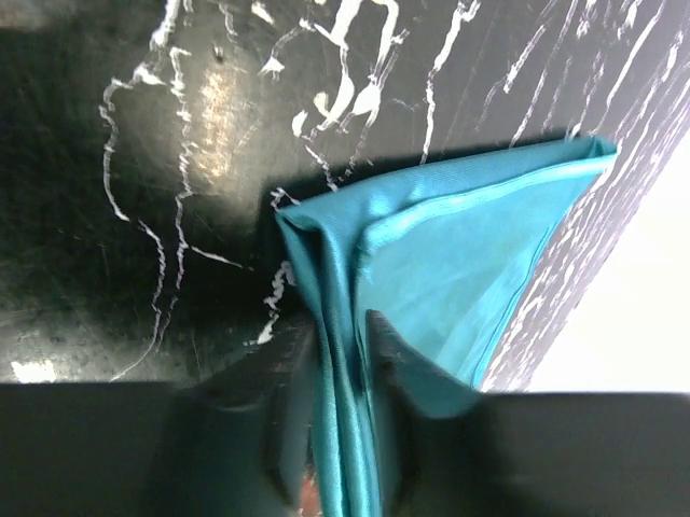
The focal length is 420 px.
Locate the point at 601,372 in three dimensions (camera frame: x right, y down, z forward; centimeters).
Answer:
(39.6, 17.1, 64.8)

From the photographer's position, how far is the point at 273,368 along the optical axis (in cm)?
8.7

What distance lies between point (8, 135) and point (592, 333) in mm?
732

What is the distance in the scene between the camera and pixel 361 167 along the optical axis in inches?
5.21

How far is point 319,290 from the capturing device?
0.14 m

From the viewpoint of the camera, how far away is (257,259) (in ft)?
0.40

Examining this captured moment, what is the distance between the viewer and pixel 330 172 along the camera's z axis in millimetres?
124

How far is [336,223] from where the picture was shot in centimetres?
13.2

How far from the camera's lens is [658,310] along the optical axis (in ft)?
1.89

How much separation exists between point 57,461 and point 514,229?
0.725 feet

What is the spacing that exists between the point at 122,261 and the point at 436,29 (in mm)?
107

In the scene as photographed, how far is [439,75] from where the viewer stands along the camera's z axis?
0.13m

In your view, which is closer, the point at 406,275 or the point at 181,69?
the point at 181,69

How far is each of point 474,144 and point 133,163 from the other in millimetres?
133

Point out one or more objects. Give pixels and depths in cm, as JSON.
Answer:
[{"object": "folded cloth", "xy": [453, 248], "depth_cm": 18.6}]

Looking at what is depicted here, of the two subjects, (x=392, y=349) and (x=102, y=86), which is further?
(x=392, y=349)

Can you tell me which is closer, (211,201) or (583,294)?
(211,201)

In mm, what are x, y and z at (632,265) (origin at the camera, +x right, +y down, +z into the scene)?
(403, 4, 587)
